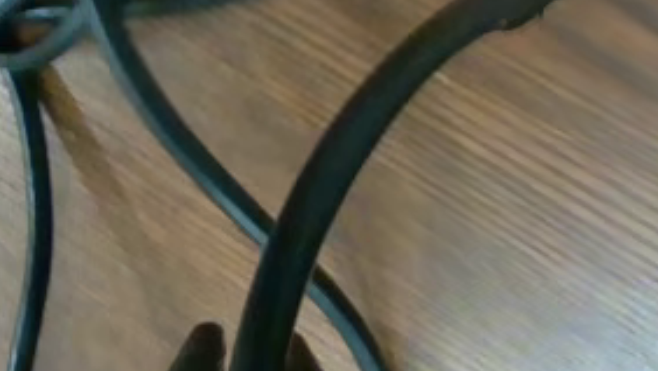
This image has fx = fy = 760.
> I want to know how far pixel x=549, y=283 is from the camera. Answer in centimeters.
15.5 centimeters from the camera.
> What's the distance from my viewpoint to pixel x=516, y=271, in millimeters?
156 millimeters, roughly.
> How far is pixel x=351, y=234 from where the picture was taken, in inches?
Estimated at 6.3 inches.
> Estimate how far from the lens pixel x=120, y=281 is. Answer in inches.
Pixel x=120, y=281 sits about 7.0 inches away.
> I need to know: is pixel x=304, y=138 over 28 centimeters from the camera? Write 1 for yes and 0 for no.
0
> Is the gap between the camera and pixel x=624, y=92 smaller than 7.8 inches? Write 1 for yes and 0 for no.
1
